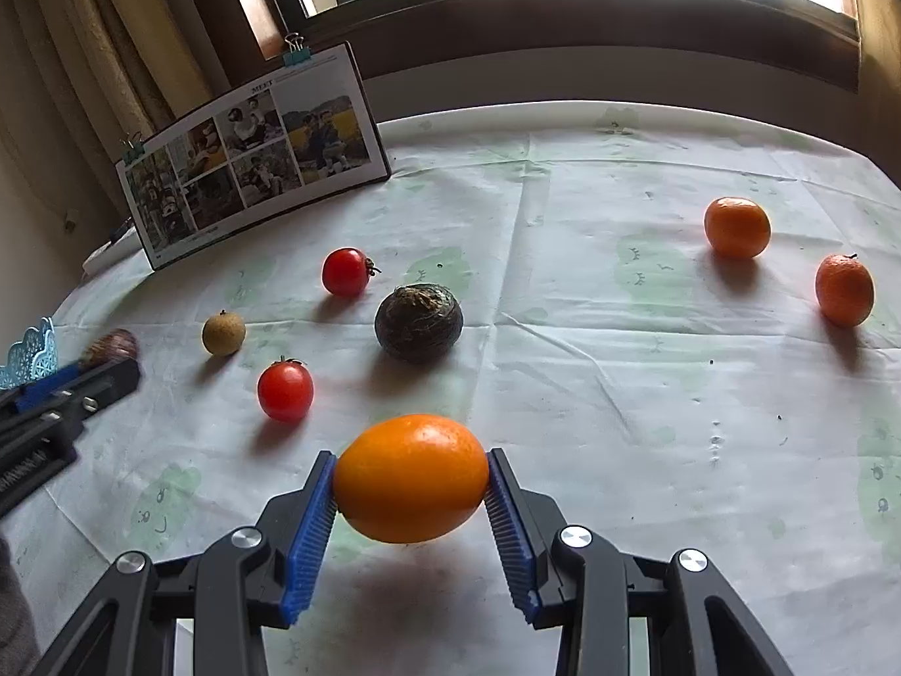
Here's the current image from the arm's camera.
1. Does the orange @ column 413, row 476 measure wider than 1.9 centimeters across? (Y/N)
Y
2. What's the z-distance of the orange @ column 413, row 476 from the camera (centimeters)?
around 9.8 centimeters
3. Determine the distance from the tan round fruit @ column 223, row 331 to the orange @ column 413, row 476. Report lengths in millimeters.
around 173 millimeters
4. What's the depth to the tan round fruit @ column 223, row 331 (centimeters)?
around 22.2 centimeters
